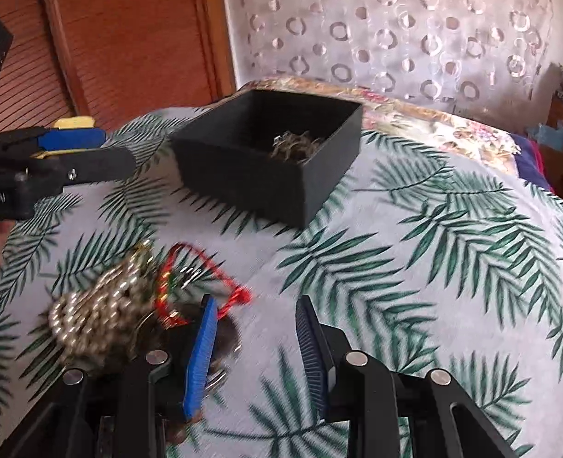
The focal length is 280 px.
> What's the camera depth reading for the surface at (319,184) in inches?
~7.8 inches
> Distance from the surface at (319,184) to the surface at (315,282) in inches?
~2.7 inches
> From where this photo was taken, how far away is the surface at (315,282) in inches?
~6.8 inches
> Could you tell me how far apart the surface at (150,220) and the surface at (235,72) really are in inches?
~92.0 inches
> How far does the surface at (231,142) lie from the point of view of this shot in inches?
~11.2 inches
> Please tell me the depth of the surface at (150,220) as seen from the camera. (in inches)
~8.9 inches
